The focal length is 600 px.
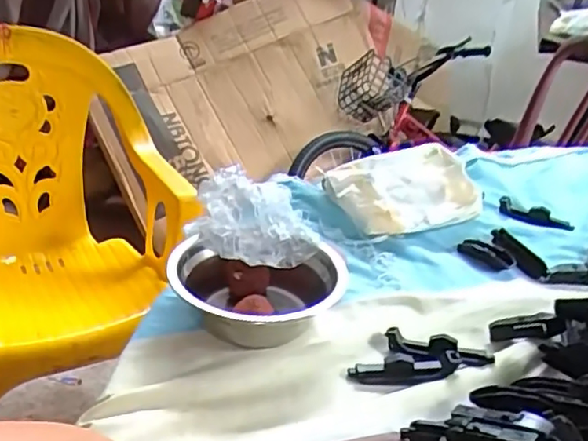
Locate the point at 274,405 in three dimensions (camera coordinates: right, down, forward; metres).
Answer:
(-0.013, 0.126, 0.403)

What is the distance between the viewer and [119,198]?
2366mm

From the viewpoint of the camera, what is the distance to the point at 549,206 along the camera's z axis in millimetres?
715

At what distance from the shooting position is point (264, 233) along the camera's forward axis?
0.517m

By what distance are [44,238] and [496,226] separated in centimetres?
110.9

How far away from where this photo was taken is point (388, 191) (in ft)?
2.136

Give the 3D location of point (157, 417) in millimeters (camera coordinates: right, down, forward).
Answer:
(-89, 130, 379)

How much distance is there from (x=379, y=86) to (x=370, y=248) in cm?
173.4

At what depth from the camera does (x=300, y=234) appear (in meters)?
0.507

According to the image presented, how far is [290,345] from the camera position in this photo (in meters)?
0.457

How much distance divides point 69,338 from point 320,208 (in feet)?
2.178

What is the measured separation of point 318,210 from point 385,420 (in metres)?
0.283

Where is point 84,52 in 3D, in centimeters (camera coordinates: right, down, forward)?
(-49.5, -39.5, 142.0)

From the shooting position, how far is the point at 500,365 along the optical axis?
0.453 m

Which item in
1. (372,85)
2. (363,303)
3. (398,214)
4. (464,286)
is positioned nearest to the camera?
(363,303)

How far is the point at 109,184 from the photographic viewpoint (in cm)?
238.3

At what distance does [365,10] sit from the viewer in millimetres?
2660

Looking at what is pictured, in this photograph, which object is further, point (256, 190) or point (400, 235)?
point (400, 235)

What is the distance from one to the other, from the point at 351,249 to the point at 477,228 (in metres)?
0.142

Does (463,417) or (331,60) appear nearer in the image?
(463,417)

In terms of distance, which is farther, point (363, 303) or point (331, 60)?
point (331, 60)

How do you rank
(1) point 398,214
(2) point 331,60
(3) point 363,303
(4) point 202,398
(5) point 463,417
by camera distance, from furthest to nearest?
(2) point 331,60 > (1) point 398,214 > (3) point 363,303 > (4) point 202,398 > (5) point 463,417

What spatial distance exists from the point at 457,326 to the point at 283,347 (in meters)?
0.148
